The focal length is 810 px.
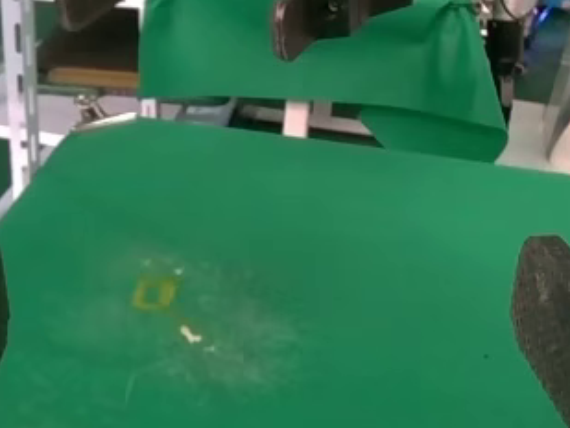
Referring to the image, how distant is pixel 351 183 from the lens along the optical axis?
77.3cm

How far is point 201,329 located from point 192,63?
2.763ft

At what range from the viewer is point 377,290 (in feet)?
2.137

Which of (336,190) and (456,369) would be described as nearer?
(456,369)

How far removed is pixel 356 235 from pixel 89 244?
22.9 centimetres

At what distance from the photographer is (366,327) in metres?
0.616

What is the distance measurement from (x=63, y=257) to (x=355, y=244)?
24.5 cm

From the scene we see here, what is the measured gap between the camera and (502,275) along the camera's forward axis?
68.5 centimetres

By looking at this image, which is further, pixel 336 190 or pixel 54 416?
pixel 336 190

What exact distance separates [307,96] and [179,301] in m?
0.826

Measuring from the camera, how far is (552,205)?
0.783 m

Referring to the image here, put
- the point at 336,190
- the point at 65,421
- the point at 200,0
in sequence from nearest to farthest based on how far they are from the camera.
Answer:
the point at 65,421
the point at 336,190
the point at 200,0

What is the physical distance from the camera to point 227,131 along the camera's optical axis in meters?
0.824

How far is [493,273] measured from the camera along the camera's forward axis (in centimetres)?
68.4

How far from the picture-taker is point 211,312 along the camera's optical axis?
1.991 feet

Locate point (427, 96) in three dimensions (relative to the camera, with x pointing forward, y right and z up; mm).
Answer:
(1375, 233, 196)

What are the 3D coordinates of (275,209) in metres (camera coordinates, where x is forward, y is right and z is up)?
(0.722, -0.010, 0.004)

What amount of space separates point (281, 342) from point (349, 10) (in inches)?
11.93

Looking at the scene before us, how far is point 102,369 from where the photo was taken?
1.795 feet

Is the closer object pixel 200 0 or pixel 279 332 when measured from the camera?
pixel 279 332

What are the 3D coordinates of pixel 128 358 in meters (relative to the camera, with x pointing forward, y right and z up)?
(0.557, -0.111, -0.102)

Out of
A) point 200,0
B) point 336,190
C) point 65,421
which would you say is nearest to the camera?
point 65,421

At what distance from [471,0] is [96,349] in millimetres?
1006
